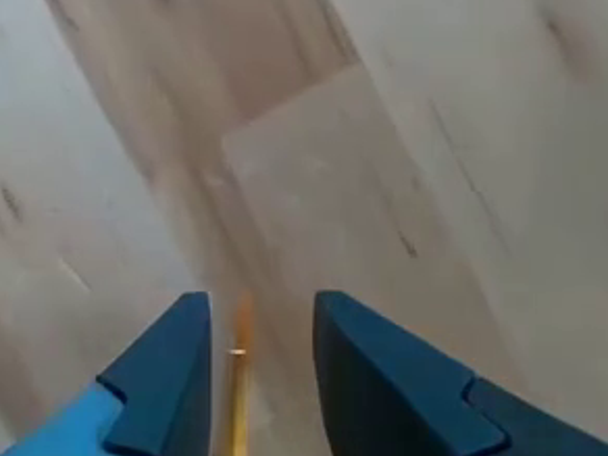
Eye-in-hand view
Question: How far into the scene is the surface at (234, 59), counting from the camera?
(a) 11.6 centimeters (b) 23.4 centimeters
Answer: a

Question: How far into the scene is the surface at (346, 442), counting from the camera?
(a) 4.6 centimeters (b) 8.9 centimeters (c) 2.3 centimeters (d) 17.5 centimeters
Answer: b

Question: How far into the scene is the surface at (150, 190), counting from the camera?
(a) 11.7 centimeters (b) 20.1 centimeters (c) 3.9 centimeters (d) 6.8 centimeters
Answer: a

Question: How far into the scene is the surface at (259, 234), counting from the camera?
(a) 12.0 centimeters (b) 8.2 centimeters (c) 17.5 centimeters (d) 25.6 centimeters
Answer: a

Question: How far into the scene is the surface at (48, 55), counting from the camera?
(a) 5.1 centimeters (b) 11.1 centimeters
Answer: b

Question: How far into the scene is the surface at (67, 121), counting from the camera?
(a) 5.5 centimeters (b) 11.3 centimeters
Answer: b

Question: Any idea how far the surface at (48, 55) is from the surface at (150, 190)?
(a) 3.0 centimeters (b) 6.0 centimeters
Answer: a

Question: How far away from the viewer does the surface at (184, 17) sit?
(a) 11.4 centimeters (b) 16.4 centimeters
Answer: a

